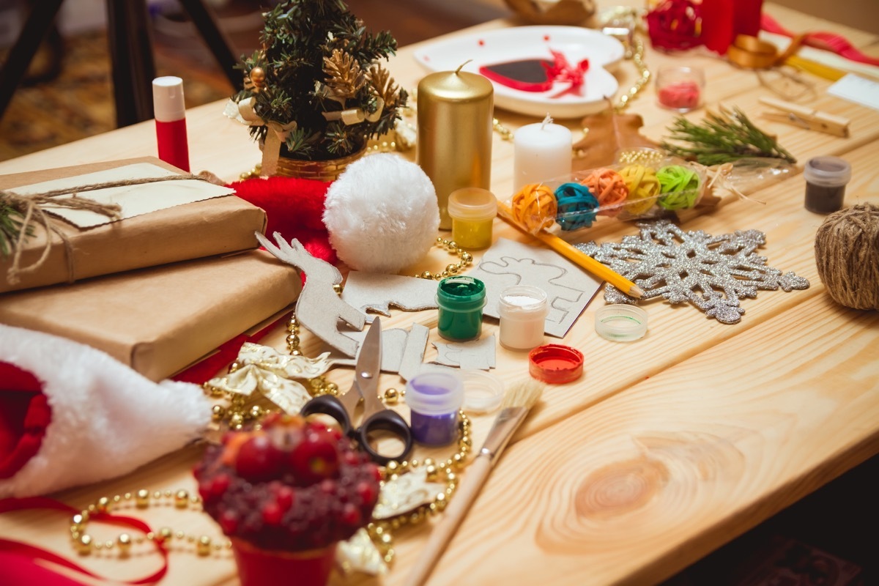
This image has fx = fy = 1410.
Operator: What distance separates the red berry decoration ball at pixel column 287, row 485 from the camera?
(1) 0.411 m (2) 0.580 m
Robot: (2)
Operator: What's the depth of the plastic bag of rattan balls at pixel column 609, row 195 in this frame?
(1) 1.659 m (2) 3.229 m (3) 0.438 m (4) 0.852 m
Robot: (4)
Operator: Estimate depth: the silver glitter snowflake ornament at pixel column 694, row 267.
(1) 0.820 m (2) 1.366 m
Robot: (1)
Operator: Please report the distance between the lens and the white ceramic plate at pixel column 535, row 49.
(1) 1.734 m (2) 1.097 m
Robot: (2)
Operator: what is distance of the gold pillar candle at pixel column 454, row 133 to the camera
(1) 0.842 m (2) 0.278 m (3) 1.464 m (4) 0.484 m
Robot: (1)
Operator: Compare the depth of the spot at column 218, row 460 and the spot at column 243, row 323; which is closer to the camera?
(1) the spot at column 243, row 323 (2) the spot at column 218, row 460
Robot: (2)
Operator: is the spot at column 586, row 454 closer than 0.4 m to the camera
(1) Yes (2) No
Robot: (2)
